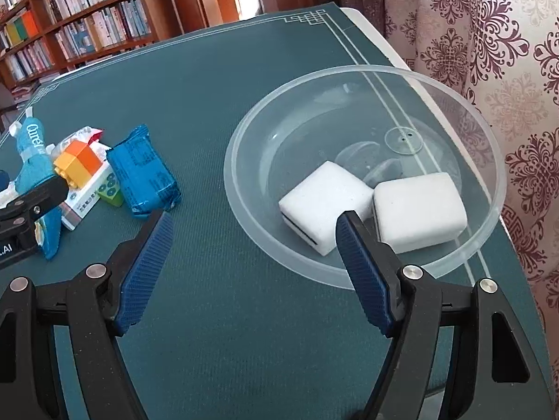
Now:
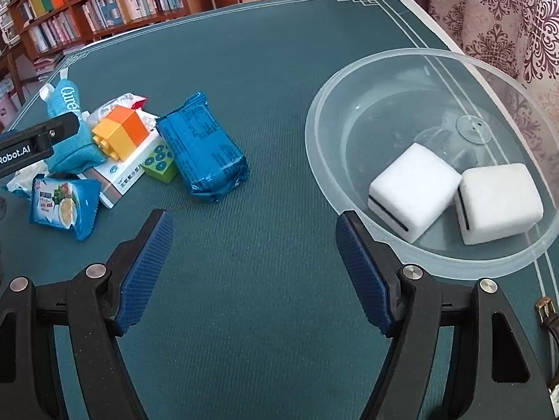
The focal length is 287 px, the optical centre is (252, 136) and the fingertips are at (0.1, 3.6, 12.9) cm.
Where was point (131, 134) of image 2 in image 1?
[86, 165]
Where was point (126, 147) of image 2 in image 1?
[83, 176]
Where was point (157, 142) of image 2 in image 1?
[108, 171]
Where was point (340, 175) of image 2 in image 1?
[256, 195]
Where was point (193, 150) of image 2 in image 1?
[134, 177]
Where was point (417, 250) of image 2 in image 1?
[313, 263]
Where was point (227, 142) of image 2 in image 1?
[162, 170]
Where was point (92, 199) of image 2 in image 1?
[56, 223]
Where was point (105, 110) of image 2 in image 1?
[66, 144]
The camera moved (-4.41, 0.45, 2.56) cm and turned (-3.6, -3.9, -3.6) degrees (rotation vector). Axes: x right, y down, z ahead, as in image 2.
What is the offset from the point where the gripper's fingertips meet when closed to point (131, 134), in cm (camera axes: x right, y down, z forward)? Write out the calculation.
Match in image 1: (86, 165)
Lens distortion: too large to triangulate
Depth ≈ 24.5 cm
Right of the camera ≈ -11.0 cm
Down from the camera ≈ -0.2 cm
From the fingertips = (right, down, depth) - fingertips = (-11.0, -0.2, 24.5) - (0.1, 3.6, 12.9) = (-11.1, -3.8, 11.6) cm
If I closed now, would that point be between the fingertips? no
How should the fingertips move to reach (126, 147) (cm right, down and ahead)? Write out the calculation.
Match in image 1: (83, 176)
Lens distortion: too large to triangulate
Depth ≈ 24.2 cm
Right of the camera ≈ -11.4 cm
Down from the camera ≈ 0.9 cm
From the fingertips = (right, down, depth) - fingertips = (-11.4, 0.9, 24.2) - (0.1, 3.6, 12.9) = (-11.5, -2.7, 11.3) cm
If I closed now, would that point be between the fingertips? no
